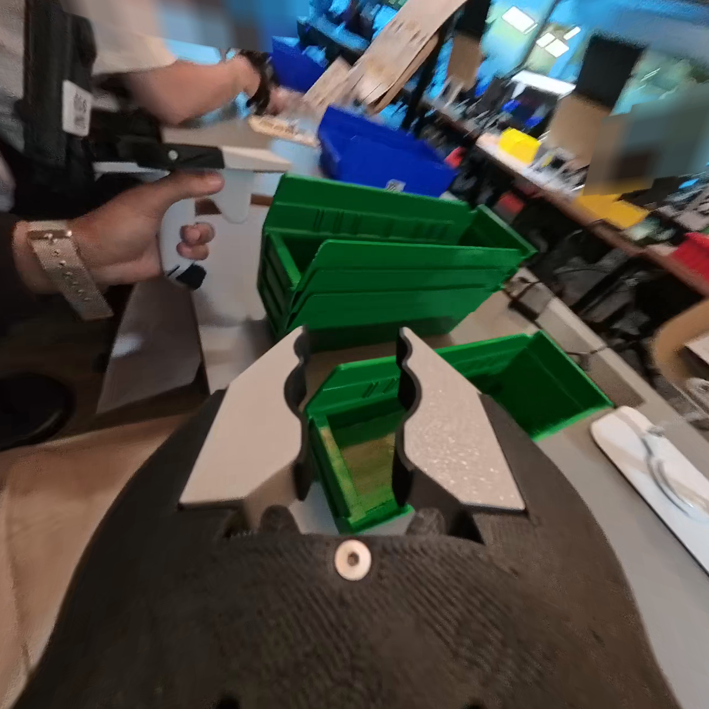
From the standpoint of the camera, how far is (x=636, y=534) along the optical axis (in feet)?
1.12

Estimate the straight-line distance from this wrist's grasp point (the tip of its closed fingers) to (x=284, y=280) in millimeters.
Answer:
147

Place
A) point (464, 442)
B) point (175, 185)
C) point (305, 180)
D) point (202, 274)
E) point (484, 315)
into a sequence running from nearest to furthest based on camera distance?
point (464, 442), point (175, 185), point (305, 180), point (202, 274), point (484, 315)

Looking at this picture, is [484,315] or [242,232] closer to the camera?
[242,232]

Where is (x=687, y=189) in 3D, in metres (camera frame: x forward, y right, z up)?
(2.187, 2.444, 1.215)

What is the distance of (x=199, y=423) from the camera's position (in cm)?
8.1

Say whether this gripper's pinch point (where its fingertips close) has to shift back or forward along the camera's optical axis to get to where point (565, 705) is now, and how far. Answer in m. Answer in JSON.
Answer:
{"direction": "back", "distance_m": 0.116}

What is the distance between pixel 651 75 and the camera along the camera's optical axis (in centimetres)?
492.7

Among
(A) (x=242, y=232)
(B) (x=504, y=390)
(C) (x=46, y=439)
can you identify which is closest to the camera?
(B) (x=504, y=390)

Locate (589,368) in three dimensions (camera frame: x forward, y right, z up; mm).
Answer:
(544, 429, -25)

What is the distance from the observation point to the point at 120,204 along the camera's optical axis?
9.10 inches

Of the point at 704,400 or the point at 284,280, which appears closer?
the point at 284,280

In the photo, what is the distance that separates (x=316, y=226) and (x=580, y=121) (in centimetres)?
199.6

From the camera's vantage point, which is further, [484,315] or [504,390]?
[484,315]

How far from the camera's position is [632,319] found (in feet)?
7.02

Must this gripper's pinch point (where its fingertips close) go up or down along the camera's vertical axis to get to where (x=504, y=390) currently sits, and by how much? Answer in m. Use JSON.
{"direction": "down", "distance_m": 0.063}

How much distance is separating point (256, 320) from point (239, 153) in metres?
0.17

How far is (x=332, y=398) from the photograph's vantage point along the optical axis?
242 mm

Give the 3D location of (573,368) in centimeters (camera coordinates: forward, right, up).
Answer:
(32.9, 24.2, -1.5)

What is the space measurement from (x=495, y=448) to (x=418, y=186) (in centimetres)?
76.8

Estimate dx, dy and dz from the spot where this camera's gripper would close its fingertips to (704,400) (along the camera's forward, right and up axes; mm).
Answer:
(163, 370, -63)

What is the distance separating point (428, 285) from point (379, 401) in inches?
5.42

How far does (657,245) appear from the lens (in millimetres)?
1394

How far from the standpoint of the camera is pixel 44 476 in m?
0.27

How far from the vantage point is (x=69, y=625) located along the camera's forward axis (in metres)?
0.05

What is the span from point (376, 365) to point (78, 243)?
9.66 inches

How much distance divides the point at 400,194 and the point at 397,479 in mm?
331
